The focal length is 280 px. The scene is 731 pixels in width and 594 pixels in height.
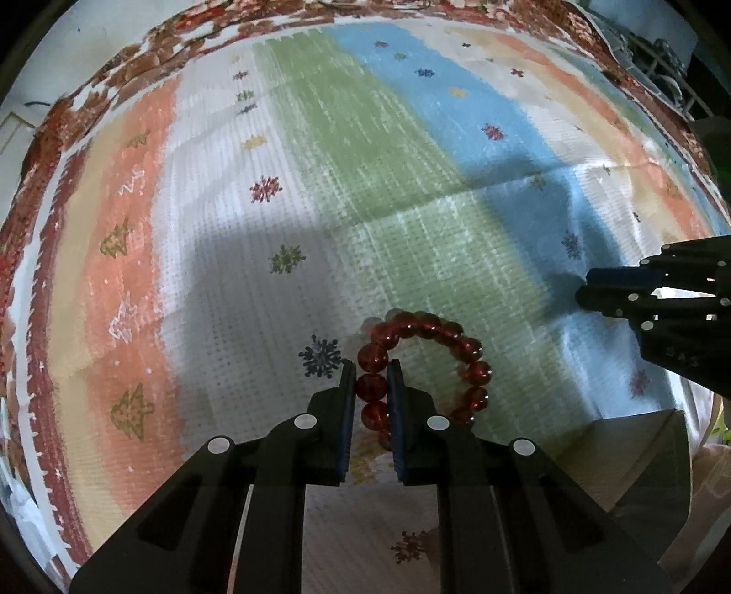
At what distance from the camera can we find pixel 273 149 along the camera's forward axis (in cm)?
18.1

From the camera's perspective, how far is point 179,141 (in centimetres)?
18.9

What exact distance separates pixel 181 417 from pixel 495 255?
0.678ft

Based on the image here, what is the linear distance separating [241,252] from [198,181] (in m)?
0.085

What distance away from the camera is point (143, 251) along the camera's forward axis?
5.98 inches

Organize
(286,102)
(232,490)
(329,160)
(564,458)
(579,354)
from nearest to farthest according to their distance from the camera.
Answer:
(232,490)
(564,458)
(579,354)
(329,160)
(286,102)

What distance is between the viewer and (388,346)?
0.134m

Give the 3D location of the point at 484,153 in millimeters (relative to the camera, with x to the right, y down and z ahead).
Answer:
(90, -116, 185)

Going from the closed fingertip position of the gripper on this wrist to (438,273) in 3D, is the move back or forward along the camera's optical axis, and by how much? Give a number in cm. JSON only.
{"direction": "forward", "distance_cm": 2.3}

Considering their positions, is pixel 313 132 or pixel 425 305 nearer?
pixel 425 305

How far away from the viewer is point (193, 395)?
0.125 meters

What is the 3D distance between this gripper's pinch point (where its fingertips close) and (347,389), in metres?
0.034

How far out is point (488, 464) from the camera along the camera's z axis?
63 millimetres

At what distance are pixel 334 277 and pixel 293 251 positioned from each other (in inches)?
1.15

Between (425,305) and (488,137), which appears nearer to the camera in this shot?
(425,305)

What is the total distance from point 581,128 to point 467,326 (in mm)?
306

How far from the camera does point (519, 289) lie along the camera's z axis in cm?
15.2

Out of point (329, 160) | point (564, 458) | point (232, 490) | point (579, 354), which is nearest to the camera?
point (232, 490)

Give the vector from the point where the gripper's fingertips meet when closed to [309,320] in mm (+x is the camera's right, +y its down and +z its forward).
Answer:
(-31, -25, 12)

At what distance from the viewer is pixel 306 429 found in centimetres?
7.3

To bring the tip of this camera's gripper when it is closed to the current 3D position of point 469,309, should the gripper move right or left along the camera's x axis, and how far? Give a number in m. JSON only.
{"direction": "right", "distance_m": 0.055}

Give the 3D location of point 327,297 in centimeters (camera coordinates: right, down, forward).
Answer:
(-2.2, -0.2, 14.6)

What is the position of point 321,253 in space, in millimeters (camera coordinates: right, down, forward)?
(-27, -27, 154)

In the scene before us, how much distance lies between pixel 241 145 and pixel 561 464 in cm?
32.0

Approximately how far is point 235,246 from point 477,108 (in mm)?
240

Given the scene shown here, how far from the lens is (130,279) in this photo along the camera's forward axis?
5.72 inches

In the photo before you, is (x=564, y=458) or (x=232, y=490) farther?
(x=564, y=458)
